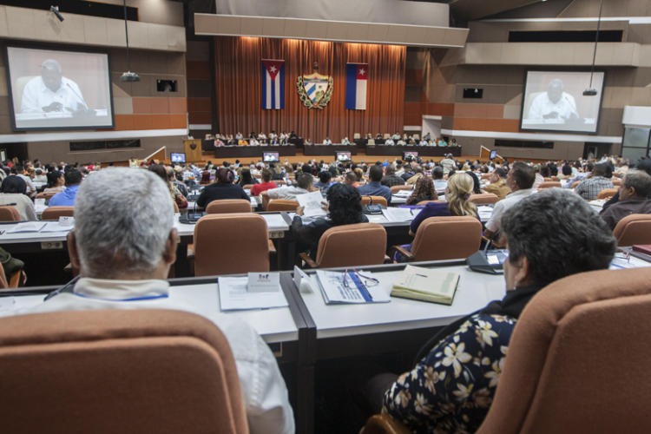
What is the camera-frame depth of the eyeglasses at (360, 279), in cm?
225.2
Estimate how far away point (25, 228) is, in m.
3.590
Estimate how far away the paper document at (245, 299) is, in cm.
201.8
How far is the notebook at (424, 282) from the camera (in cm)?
211.3
